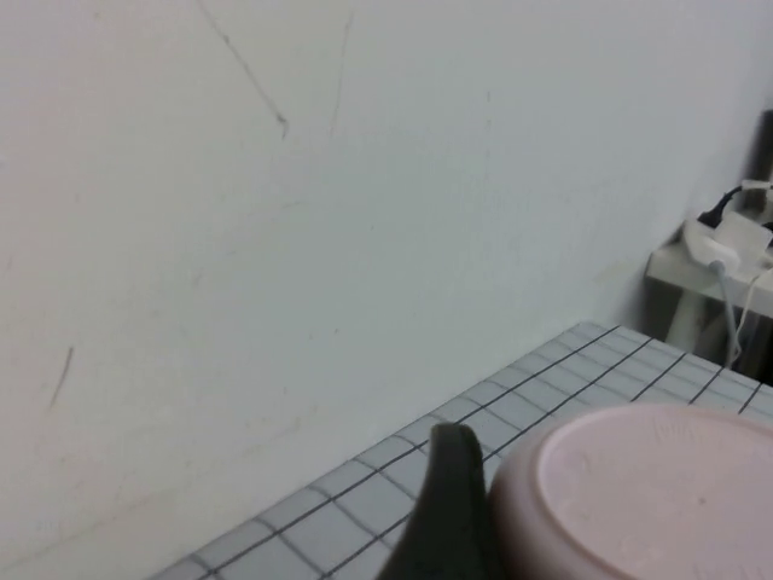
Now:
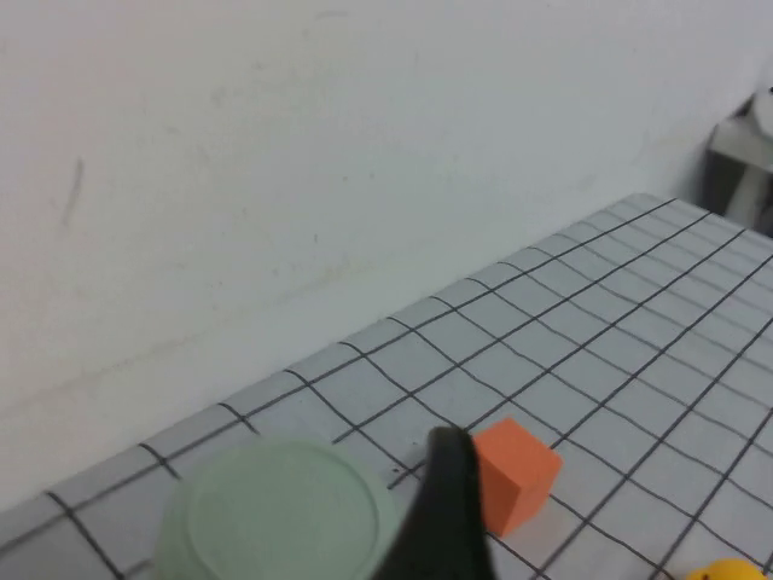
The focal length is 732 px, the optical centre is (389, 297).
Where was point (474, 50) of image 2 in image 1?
[424, 216]
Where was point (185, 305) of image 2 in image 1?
[161, 467]
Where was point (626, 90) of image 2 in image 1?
[563, 235]
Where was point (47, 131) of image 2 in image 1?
[43, 323]
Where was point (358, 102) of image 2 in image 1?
[322, 269]
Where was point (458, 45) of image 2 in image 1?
[410, 214]
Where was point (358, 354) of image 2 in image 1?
[327, 499]
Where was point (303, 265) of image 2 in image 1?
[274, 418]
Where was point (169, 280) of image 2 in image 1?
[147, 446]
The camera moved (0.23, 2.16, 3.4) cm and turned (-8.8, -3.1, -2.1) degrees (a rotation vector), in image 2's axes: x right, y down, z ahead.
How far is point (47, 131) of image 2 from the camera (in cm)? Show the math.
Match in image 1: (43, 323)
Lens distortion: small
Without the rotation = (43, 323) rotated by (8.8, 3.1, 2.1) degrees = (89, 199)
Disparity in y = 199 - 131 = 68 px
Pixels from centre = 199 - 297 = -98 px
Depth = (focal length × move down - pixels from centre × move ahead) / disparity = (732 × 2.16 - (-98) × 3.4) / 68 = (1581.12 - (-333.2)) / 68 = 1914.32 / 68 = 28.2 cm
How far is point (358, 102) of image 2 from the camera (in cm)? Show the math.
Match in image 1: (322, 269)
Lens distortion: small
Without the rotation = (322, 269) rotated by (8.8, 3.1, 2.1) degrees = (364, 153)
Disparity in y = 153 - 102 = 51 px
Pixels from centre = 153 - 297 = -144 px
Depth = (focal length × move down - pixels from centre × move ahead) / disparity = (732 × 2.16 - (-144) × 3.4) / 51 = (1581.12 - (-489.6)) / 51 = 2070.72 / 51 = 40.6 cm
